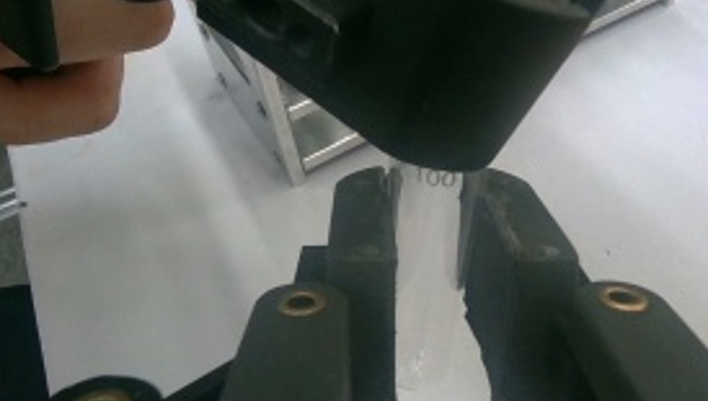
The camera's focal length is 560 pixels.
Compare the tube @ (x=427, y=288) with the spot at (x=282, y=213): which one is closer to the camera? tube @ (x=427, y=288)
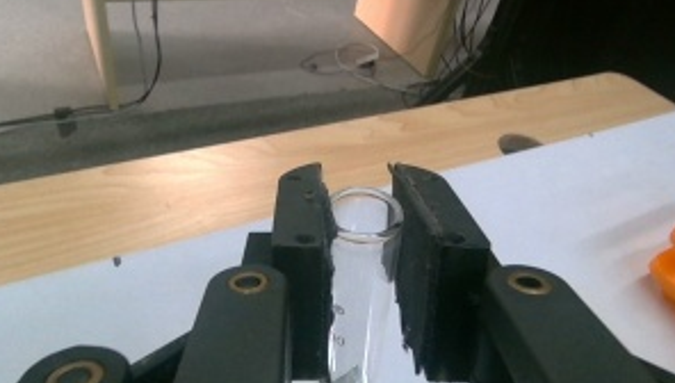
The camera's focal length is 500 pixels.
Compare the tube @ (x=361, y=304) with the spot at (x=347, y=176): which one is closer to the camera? tube @ (x=361, y=304)
